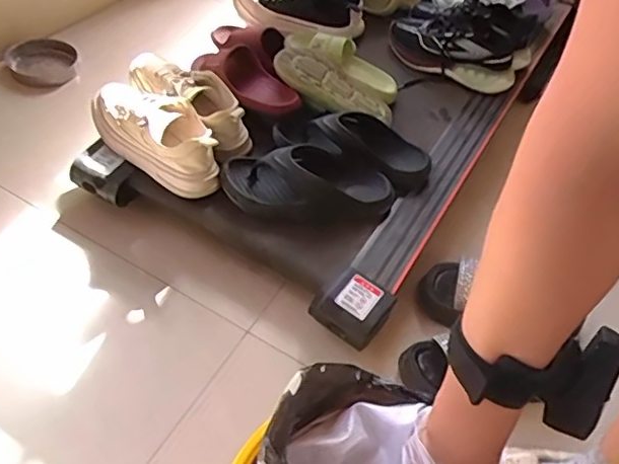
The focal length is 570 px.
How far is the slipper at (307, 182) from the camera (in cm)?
91.9
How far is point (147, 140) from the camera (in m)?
0.89
